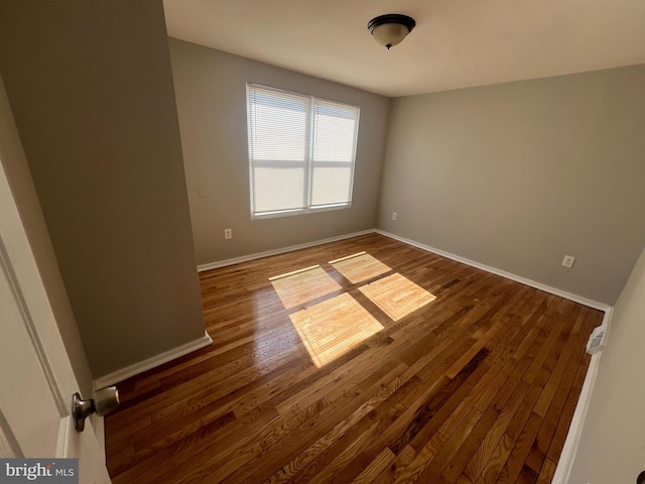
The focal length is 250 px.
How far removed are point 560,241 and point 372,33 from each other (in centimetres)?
273

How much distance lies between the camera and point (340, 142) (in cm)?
354

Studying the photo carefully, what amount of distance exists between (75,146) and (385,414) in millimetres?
2017

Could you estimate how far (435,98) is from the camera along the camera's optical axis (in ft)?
10.9

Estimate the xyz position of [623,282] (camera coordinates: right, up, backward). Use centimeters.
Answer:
(279, -38, -231)

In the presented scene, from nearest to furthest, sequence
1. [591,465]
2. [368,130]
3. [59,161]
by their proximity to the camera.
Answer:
[591,465]
[59,161]
[368,130]

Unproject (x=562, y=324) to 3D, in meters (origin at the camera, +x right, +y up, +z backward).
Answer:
(2.13, -0.73, -2.20)

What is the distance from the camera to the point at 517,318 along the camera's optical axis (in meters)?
2.25

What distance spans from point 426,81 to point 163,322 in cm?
349

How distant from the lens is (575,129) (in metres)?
2.38

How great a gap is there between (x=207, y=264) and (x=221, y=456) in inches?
80.7

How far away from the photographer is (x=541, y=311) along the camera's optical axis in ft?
7.80

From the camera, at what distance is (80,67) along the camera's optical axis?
1.06 metres

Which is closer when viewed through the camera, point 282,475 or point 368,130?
point 282,475

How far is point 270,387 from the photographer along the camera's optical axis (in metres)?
1.49

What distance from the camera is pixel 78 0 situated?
100 cm

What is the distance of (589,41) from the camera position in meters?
1.73

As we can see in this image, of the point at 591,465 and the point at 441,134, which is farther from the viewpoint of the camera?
the point at 441,134

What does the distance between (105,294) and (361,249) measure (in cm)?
291

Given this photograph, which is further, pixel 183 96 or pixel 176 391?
pixel 183 96

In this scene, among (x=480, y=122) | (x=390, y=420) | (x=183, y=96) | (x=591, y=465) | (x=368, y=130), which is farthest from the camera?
(x=368, y=130)

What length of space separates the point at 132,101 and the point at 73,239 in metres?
0.72

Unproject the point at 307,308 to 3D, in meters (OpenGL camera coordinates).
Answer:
(-0.13, -0.60, -2.25)
